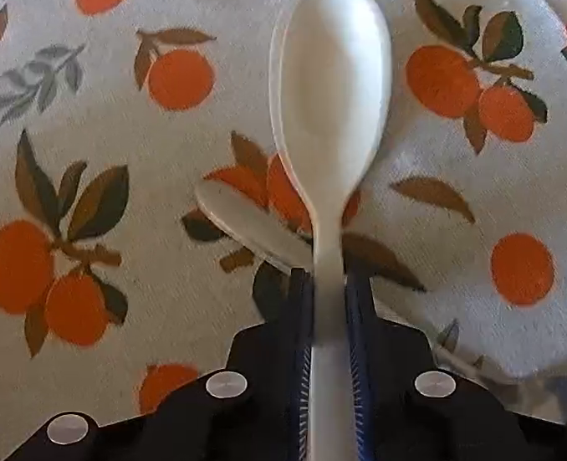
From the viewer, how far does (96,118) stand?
147 mm

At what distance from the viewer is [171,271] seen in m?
0.136

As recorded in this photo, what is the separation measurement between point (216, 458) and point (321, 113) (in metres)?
0.096

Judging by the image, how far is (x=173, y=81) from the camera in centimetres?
15.0

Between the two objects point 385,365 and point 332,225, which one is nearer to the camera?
point 385,365

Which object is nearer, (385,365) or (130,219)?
(385,365)

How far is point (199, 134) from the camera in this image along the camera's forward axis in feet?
0.479

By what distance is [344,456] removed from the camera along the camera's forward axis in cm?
11.4

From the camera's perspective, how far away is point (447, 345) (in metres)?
0.131

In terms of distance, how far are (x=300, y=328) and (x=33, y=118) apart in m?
0.109

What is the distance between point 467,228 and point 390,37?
2.39 inches

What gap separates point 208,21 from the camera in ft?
0.511

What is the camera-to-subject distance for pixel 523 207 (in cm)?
14.0

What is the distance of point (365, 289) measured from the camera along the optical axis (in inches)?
4.46

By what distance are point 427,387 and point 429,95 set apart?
9.8 cm

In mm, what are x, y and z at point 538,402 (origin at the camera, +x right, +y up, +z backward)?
(69, -50, -126)

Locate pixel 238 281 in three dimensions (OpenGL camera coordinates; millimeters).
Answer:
(-12, -14, -136)

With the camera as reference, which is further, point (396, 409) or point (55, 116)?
point (55, 116)

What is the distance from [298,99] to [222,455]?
9.7cm

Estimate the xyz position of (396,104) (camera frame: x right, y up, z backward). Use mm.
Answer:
(34, 38, -148)

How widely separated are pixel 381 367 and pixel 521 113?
0.335 ft
